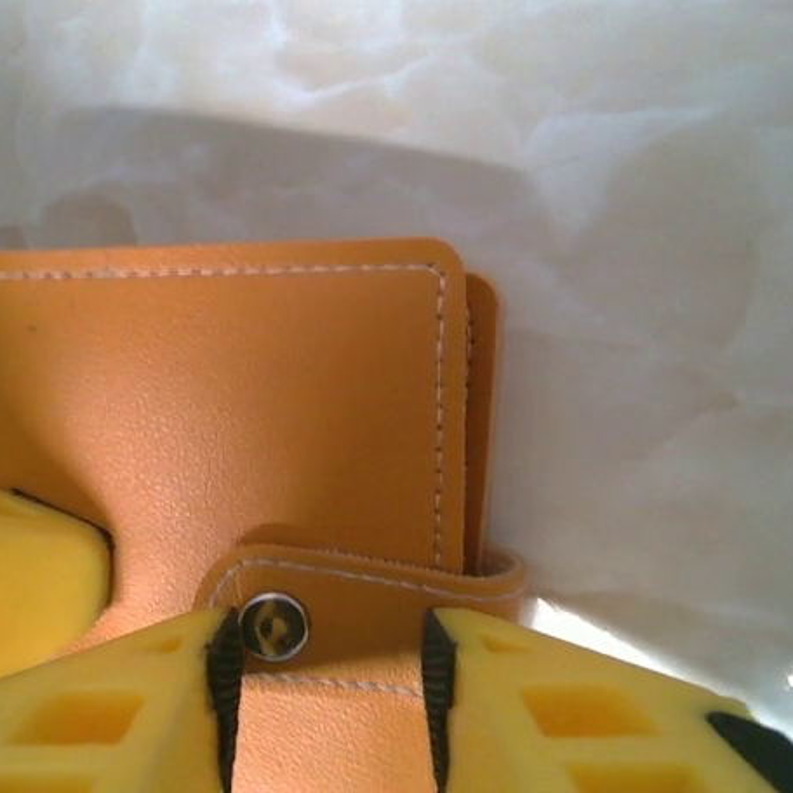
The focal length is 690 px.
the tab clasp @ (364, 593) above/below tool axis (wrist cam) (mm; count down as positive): -7
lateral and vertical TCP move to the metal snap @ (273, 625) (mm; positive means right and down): -8, -1
